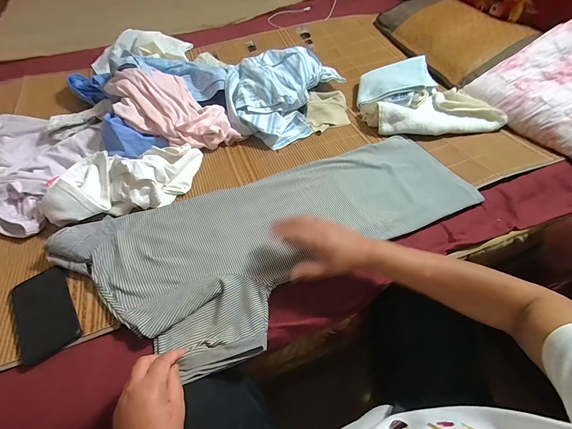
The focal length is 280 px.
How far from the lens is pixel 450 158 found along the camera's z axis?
69.0 cm

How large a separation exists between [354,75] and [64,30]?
4.997 ft

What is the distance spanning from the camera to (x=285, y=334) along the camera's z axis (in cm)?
45.7

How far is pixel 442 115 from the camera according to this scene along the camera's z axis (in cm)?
76.9

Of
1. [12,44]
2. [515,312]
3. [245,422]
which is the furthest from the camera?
[12,44]

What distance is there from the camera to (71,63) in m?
1.029

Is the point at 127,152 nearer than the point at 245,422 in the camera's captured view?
No

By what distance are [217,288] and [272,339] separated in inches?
4.92

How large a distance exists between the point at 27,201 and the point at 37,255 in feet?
0.453

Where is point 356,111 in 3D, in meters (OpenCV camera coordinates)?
(0.211, -0.310, 0.828)

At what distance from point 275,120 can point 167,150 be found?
0.905 feet

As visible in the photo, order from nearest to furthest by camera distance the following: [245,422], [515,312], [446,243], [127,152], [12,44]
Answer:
[515,312]
[245,422]
[446,243]
[127,152]
[12,44]

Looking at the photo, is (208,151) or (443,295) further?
(208,151)

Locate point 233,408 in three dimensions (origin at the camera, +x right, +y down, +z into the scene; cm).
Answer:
(-7.6, 27.9, 40.1)

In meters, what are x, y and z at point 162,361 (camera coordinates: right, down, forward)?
(-0.162, 0.192, 0.364)

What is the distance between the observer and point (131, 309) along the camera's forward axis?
17.79 inches

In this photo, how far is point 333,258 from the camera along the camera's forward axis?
42.4 centimetres

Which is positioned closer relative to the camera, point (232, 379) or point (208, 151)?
point (232, 379)

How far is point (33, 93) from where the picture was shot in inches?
35.23

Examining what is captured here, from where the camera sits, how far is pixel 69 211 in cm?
54.3

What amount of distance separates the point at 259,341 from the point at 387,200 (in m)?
0.383

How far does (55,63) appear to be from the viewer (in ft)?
3.378

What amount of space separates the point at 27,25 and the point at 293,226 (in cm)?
181.5
